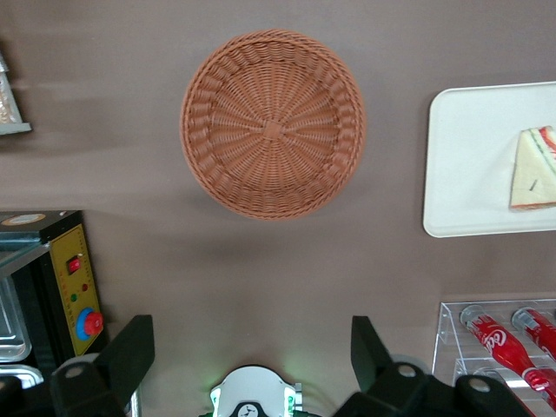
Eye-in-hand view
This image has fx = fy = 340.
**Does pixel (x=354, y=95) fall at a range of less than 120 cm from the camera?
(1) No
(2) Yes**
(2) Yes

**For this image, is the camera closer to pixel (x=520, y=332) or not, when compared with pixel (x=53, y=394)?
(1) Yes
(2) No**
(2) No

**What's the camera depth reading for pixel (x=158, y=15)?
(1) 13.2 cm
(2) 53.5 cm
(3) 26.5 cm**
(2) 53.5 cm

